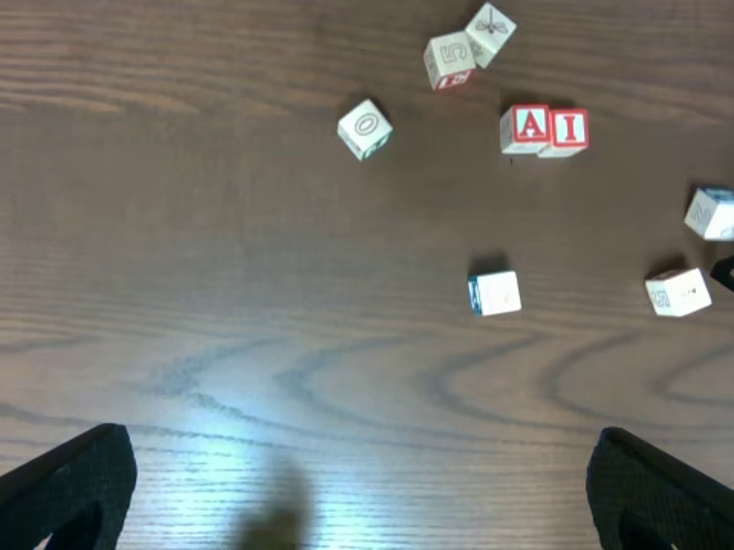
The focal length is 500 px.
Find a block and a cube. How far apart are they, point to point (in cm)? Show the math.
Block: pixel (717, 214), depth ≈ 39.3 cm
Cube: pixel (450, 61), depth ≈ 38.0 cm
Offset across the image ≈ 24.6 cm
Depth offset = 39.3 - 38.0 = 1.3 cm
Distance = sqrt(offset across the image^2 + depth offset^2) = sqrt(24.6^2 + 1.3^2) = 24.6 cm
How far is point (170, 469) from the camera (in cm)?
39.0
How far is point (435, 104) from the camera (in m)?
0.410
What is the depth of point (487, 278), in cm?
37.7
